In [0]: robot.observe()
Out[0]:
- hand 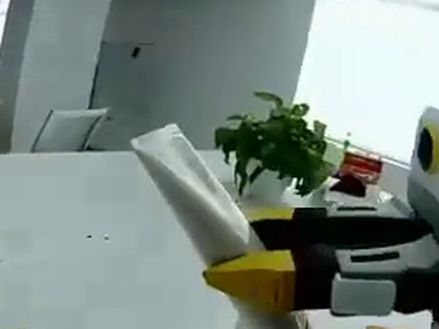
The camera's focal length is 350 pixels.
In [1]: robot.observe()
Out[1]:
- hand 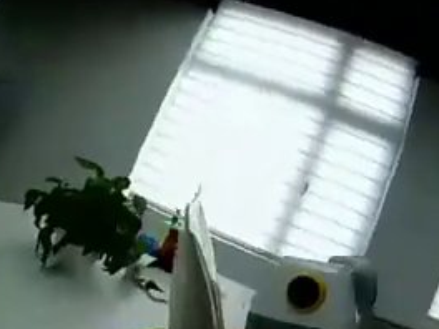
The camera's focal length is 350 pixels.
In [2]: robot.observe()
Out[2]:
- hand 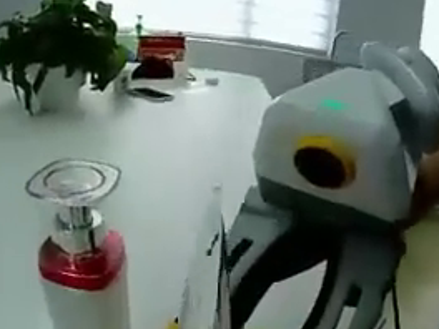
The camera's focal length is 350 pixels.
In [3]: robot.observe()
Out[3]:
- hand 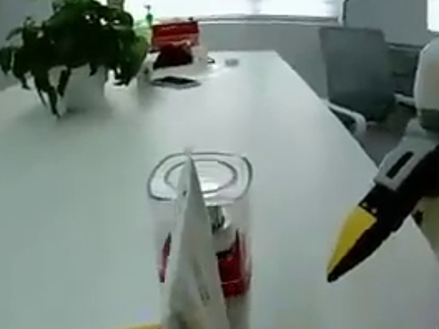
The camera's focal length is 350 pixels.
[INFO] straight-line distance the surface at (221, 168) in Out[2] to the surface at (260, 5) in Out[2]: 1.9 m
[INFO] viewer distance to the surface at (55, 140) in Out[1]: 2.7 m
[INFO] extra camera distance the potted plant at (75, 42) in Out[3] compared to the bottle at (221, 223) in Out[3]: 0.6 m
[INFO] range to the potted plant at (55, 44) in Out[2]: 0.7 m
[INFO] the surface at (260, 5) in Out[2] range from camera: 2.1 m
